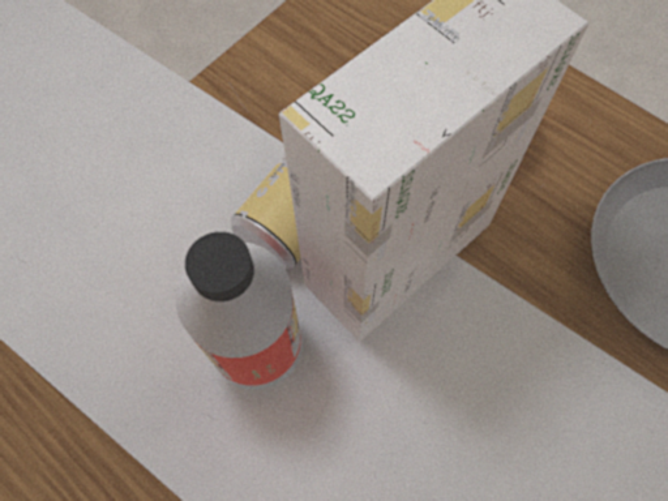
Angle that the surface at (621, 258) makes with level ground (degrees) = 0
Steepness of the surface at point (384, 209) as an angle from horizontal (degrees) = 90
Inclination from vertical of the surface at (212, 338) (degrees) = 30
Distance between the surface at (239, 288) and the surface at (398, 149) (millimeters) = 97
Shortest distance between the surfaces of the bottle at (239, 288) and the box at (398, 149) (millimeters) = 21
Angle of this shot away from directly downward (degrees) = 24
